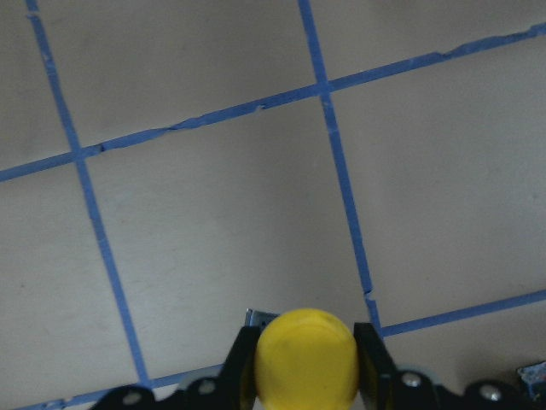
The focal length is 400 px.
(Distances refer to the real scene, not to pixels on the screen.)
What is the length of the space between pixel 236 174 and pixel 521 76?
271 millimetres

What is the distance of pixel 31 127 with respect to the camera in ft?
1.220

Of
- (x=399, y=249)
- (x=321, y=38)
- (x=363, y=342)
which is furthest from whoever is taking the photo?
(x=399, y=249)

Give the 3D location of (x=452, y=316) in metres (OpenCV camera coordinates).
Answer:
(0.175, 0.108, 0.389)

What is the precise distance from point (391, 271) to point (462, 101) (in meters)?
0.170

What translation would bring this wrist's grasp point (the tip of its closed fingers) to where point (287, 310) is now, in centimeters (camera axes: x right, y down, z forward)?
(0.1, 4.5, 23.3)

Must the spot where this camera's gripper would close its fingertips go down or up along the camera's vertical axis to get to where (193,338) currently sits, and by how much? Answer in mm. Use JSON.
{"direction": "down", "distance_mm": 76}

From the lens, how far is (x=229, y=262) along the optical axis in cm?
38.7

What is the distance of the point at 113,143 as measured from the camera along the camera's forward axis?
37.2cm

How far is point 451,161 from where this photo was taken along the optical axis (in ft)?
1.198

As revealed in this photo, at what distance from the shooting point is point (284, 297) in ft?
1.284

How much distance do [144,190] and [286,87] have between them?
6.47 inches

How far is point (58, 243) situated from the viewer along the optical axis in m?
0.389

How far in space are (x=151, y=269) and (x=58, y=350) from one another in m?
0.134

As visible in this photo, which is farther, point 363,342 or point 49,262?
point 49,262

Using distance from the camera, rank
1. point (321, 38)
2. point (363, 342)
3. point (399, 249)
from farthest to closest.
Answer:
point (399, 249), point (321, 38), point (363, 342)

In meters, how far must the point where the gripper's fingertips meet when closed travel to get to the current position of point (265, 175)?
0.230

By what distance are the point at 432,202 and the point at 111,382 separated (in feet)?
1.218

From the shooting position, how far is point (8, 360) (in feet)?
1.346

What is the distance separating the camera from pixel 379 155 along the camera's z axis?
36.7cm

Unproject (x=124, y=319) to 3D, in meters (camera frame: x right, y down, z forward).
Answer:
(-0.152, 0.115, 0.400)

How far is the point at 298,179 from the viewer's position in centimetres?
37.2

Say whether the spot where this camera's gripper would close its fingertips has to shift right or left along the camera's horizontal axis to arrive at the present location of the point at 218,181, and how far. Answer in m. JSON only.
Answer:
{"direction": "left", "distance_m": 0.065}

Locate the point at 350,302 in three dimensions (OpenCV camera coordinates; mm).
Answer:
(75, 95, 390)

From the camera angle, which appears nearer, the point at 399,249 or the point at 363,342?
the point at 363,342

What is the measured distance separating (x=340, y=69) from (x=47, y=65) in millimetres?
268

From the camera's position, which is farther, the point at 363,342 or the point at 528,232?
the point at 528,232
